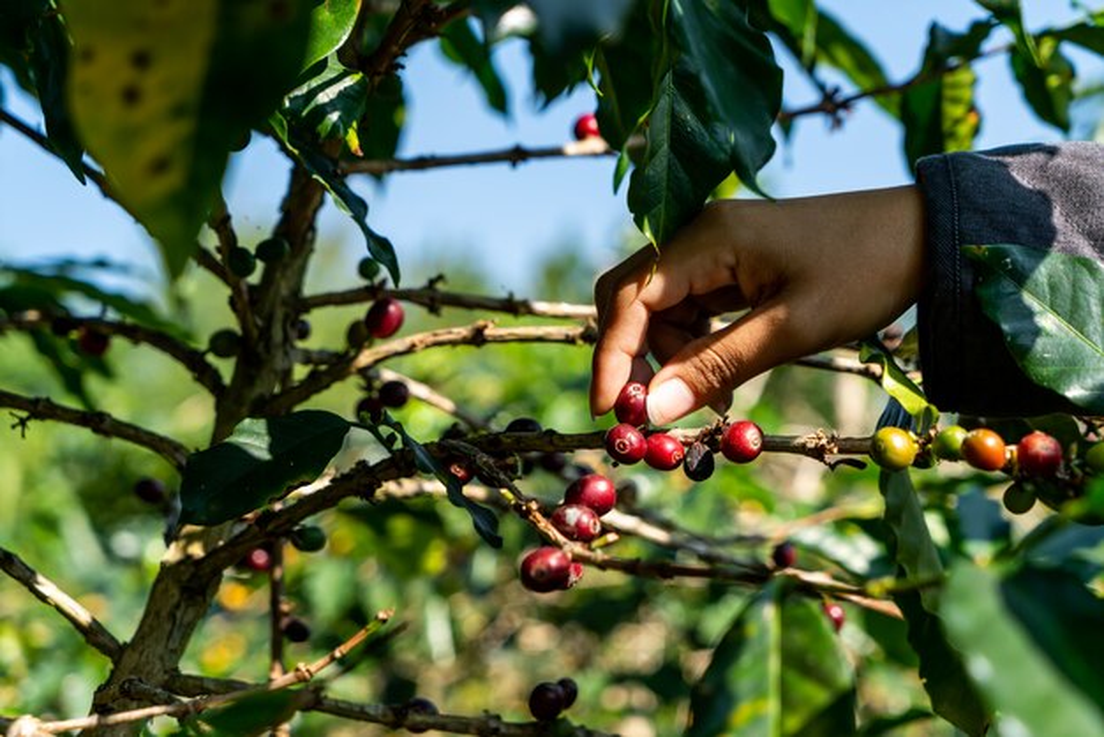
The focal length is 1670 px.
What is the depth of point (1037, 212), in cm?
62.6
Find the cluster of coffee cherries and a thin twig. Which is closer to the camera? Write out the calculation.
Cluster of coffee cherries: pixel (671, 446), depth ~ 60.6 cm
Thin twig: pixel (413, 346), depth ~ 75.1 cm
Comparison: 60.6 < 75.1
Closer to the camera: cluster of coffee cherries
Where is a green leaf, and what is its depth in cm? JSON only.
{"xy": [337, 193], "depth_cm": 61.0}
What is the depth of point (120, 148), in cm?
41.5
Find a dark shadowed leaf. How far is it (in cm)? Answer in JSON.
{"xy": [258, 464], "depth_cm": 62.6}
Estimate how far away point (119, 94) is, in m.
0.411
